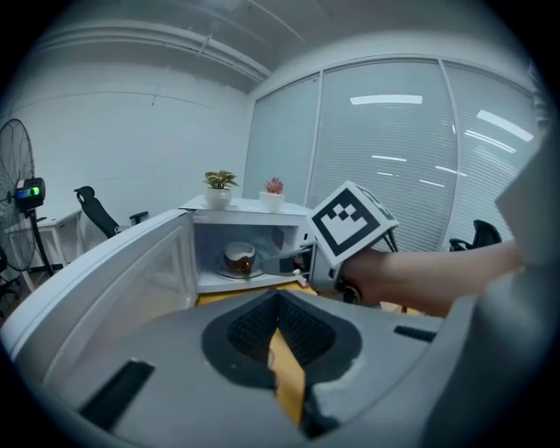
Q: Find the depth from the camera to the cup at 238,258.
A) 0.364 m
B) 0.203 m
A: A) 0.364 m
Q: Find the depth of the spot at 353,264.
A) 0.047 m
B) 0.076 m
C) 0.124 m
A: C) 0.124 m
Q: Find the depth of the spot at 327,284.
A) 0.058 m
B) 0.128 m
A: B) 0.128 m
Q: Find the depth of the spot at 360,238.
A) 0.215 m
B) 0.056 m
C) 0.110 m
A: C) 0.110 m
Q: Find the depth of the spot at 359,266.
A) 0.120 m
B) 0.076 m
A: A) 0.120 m
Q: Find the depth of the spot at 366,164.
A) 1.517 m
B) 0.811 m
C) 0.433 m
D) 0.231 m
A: B) 0.811 m
